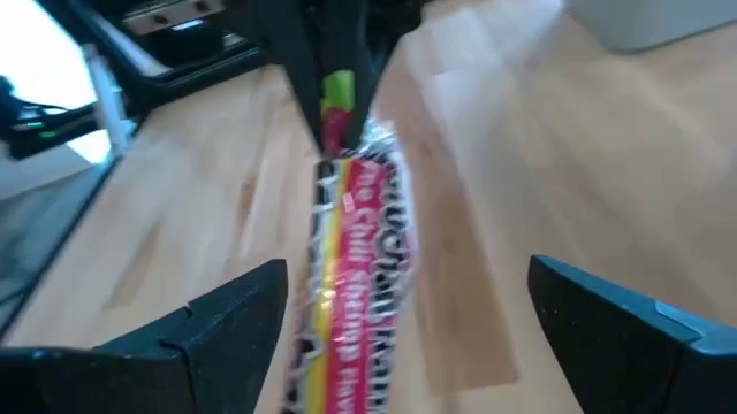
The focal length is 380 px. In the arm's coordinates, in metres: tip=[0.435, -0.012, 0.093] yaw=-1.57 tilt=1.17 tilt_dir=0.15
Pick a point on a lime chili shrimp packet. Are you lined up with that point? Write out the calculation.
Lime chili shrimp packet: at (362, 239)
Going straight down, the gripper lands at: (412, 273)
Offset right in the picture ~ -0.011 m
Offset up in the picture ~ 0.005 m
Picture right, in the arm's axes = (cos(yaw), sin(yaw)) = (cos(-1.57), sin(-1.57)) = (0.001, -1.000)
Picture up, in the arm's axes = (-sin(yaw), cos(yaw)) = (1.000, 0.001)
Move = offset right * picture right + offset up * picture up = -0.011 * (0.001, -1.000) + 0.005 * (1.000, 0.001) = (0.005, 0.011) m
Target = tip + move = (0.435, -0.012) + (0.005, 0.011) = (0.440, -0.001) m
Length of the move = sqrt(0.005**2 + 0.011**2) = 0.012 m
Lined up (within 0.02 m)? 0.012 < 0.02, so yes
